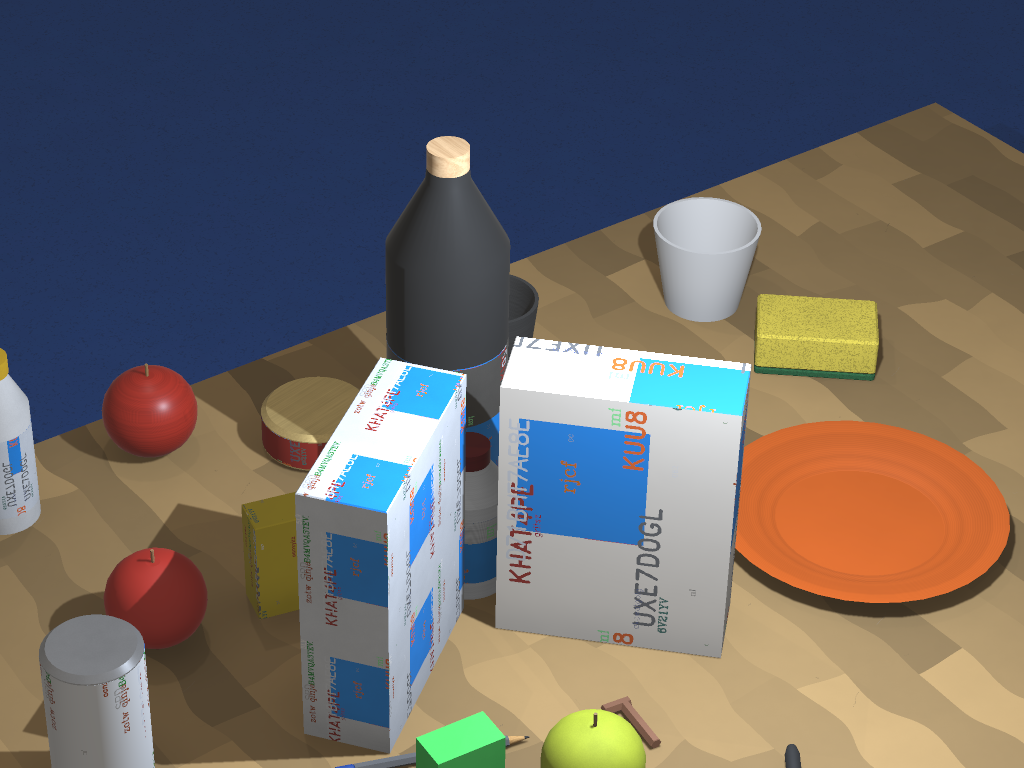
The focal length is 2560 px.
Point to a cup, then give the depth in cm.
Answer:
(705, 255), 208.6 cm

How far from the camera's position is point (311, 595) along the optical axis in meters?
1.650

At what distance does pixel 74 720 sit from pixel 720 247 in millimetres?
794

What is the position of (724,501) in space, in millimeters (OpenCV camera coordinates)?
(143, 79, 1715)

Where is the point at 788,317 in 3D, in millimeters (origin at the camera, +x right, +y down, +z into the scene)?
(225, -54, 2080)

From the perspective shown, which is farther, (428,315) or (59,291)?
(59,291)

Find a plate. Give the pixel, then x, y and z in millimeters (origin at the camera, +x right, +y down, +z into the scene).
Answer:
[867,512], at (268, 97, 1927)

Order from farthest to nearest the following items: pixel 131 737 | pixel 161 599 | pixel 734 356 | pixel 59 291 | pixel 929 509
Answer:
pixel 59 291, pixel 734 356, pixel 929 509, pixel 161 599, pixel 131 737

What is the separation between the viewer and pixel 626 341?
2114 millimetres

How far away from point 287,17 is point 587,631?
227.0 centimetres

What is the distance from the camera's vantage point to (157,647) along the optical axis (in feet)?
5.813

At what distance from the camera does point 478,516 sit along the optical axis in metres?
1.799

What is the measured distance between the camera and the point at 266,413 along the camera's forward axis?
1.964m

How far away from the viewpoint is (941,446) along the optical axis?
6.479 ft

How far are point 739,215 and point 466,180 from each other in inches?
17.75

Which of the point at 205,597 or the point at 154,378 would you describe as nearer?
the point at 205,597

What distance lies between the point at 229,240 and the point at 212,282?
10.3cm

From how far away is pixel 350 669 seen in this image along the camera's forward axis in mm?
1677

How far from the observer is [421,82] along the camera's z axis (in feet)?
12.315
